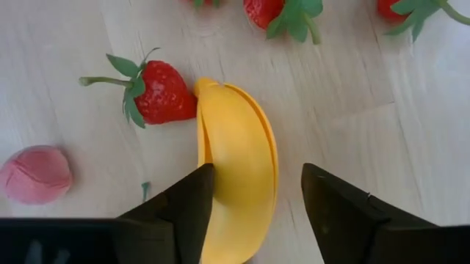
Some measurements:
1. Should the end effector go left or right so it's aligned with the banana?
Left.
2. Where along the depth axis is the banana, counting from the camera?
4 inches.
